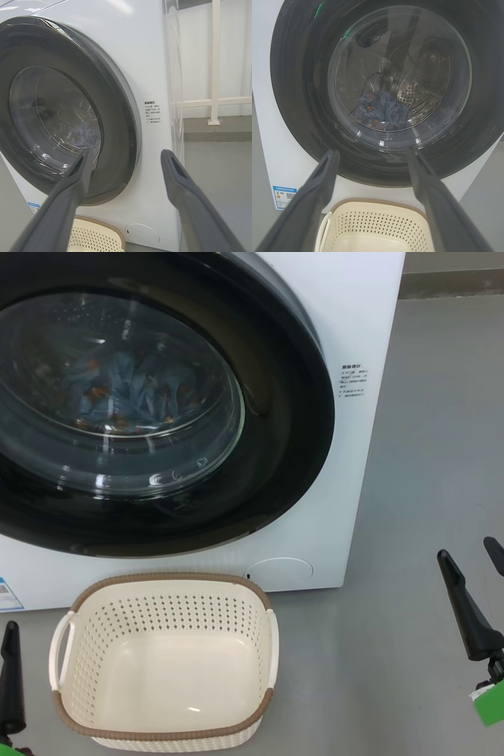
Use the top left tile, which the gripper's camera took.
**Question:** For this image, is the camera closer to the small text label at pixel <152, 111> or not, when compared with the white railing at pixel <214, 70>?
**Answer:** yes

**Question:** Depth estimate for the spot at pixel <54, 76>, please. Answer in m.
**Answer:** 0.420 meters

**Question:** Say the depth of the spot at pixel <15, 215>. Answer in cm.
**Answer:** 74.6 centimeters

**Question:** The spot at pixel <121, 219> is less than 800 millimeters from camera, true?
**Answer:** yes

